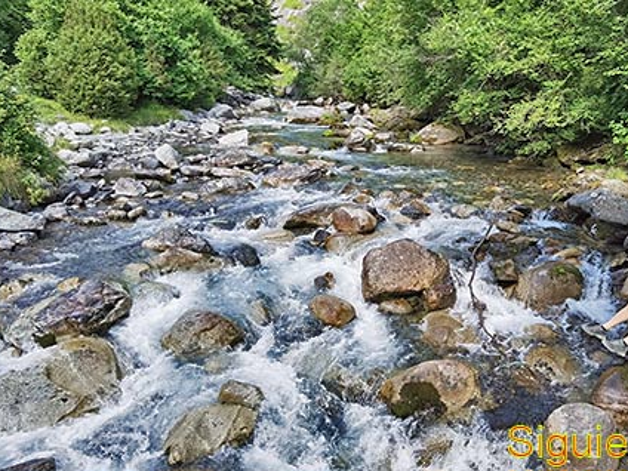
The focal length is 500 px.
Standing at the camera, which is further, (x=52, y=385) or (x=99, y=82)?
(x=99, y=82)

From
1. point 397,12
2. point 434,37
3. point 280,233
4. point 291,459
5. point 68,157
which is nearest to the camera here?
point 291,459

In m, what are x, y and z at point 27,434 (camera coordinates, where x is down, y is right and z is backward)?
(1.91, -2.70, -5.26)

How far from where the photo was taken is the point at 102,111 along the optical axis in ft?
70.2

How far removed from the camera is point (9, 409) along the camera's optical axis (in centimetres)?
544

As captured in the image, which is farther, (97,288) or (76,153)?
(76,153)

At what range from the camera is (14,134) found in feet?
37.4

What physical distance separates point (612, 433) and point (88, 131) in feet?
64.3

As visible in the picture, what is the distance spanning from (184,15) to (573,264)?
975 inches

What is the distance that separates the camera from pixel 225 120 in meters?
26.0

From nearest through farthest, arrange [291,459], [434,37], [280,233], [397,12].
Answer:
[291,459] < [280,233] < [434,37] < [397,12]

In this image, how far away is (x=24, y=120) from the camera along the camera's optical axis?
457 inches

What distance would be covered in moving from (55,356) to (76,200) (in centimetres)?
648

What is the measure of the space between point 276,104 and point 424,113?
47.9ft

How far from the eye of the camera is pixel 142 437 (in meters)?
5.16

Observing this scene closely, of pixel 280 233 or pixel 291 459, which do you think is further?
pixel 280 233

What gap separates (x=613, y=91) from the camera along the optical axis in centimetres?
1283

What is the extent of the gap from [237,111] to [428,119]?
1194 cm

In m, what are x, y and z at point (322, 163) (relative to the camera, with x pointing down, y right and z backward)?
(-2.12, 0.29, -14.94)

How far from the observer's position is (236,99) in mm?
33546

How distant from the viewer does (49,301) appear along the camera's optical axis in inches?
274

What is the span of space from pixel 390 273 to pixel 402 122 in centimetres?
1736

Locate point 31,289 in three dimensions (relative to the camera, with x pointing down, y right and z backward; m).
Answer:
(0.76, -3.90, -7.71)
